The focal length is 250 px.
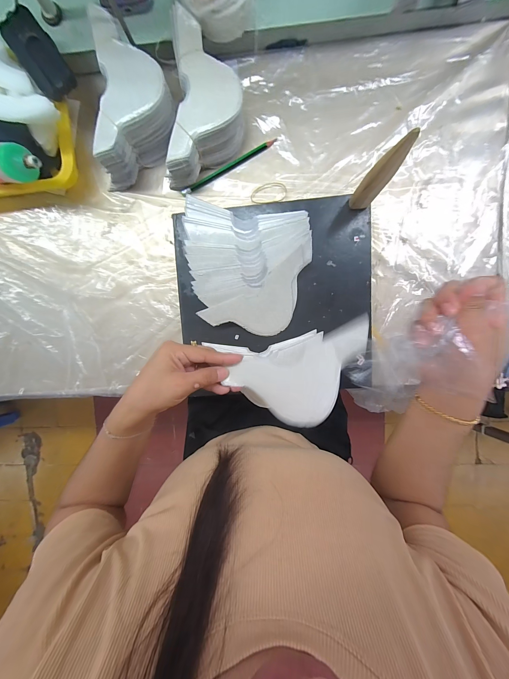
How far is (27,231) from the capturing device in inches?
16.95

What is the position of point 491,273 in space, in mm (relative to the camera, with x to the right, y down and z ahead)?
(369, -103, 404)

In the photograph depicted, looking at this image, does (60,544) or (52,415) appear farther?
(52,415)

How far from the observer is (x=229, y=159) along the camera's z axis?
1.330 ft

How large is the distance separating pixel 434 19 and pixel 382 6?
0.270 feet

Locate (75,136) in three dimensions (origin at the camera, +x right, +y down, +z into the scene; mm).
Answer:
(-293, -331, 405)

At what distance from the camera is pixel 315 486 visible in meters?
0.249

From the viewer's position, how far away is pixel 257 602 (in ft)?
0.563

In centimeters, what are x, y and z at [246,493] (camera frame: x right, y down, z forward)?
(-0.8, 14.6, 23.4)

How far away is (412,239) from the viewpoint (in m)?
0.402

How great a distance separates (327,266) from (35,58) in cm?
52.1

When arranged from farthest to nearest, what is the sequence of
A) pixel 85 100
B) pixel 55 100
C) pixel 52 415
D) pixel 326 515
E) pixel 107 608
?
pixel 52 415
pixel 85 100
pixel 55 100
pixel 326 515
pixel 107 608

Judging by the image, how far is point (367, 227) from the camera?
1.261 feet

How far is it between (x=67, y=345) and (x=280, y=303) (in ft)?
1.264

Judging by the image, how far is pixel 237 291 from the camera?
1.214ft

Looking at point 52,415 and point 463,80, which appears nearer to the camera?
point 463,80

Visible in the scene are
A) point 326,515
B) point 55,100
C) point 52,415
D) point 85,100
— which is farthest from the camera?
point 52,415

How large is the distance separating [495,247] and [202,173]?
18.55 inches

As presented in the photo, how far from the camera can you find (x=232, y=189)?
0.409m

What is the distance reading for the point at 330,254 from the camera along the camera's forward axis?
39.1 cm

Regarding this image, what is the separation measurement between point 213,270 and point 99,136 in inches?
9.20

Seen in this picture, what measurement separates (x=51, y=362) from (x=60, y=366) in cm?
1.6

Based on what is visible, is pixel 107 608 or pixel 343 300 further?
pixel 343 300
